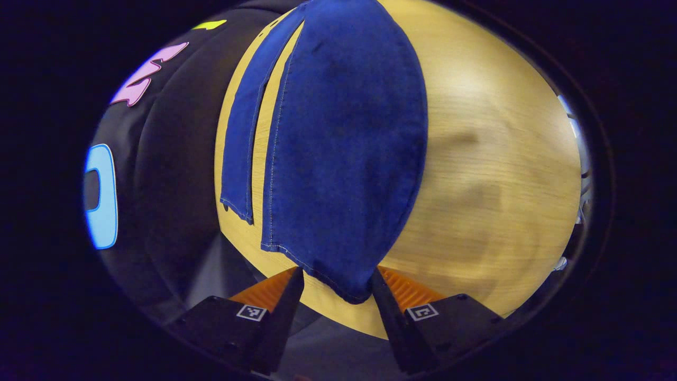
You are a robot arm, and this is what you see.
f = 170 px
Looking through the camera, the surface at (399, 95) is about 10.2 cm away.
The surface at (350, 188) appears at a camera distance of 14.0 cm.
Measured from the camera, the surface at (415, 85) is 9.2 cm away.
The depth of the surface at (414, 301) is 7.2 cm.
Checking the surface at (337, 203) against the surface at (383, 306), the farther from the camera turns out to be the surface at (337, 203).
